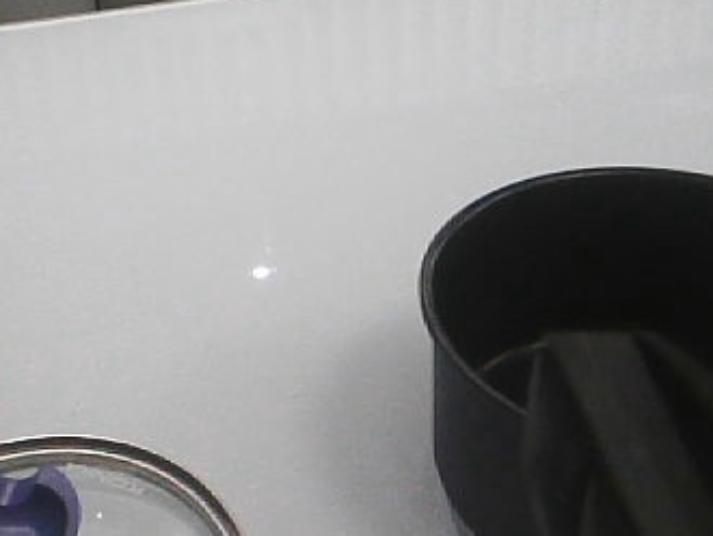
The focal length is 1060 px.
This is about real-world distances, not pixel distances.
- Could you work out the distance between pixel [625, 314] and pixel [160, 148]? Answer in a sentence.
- The vector from pixel [625, 314] to pixel [160, 148] has a length of 315 mm.
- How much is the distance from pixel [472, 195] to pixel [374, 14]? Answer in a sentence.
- Pixel [374, 14] lies at a distance from pixel [472, 195] of about 278 mm.
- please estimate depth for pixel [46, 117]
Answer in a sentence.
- The distance from the camera to pixel [46, 117] comes out to 702 mm.
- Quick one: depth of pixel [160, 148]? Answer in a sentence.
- The camera depth at pixel [160, 148] is 665 mm.
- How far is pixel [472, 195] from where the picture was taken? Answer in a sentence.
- The distance from the camera to pixel [472, 195] is 609 mm.
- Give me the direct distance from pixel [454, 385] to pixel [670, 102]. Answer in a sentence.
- A straight line from pixel [454, 385] to pixel [670, 102] would be 393 mm long.
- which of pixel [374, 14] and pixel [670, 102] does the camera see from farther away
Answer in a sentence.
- Of pixel [374, 14] and pixel [670, 102], the more distant from the viewpoint is pixel [374, 14].
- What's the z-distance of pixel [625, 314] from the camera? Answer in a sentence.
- The range from the camera to pixel [625, 314] is 487 mm.
